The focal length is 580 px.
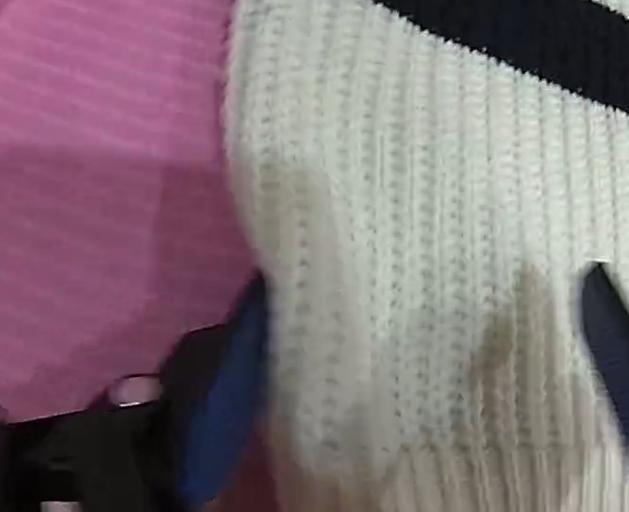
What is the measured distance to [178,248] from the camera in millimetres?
130

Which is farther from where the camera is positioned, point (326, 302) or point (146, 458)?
point (326, 302)

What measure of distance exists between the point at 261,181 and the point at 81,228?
4.3cm

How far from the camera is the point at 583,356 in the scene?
0.436 feet

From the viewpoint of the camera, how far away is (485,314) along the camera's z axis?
0.13 meters

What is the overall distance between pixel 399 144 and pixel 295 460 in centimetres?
7.9

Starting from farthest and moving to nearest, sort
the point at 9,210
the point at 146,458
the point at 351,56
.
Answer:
the point at 351,56 > the point at 9,210 > the point at 146,458

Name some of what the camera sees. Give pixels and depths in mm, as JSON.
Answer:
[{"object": "small knitted sweater", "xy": [525, 123], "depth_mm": 152}]

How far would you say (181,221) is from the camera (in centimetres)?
13.1

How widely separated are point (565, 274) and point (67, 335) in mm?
122

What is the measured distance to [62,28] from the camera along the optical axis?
135 mm

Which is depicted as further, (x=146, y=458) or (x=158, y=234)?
(x=158, y=234)

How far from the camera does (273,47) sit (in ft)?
0.46

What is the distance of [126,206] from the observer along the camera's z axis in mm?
129

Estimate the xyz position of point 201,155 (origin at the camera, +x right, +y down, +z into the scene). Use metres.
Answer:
(-0.028, -0.023, 0.136)

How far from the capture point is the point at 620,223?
0.15m

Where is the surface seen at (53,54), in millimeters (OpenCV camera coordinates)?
(-70, -47, 133)

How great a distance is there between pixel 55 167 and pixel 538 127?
130mm
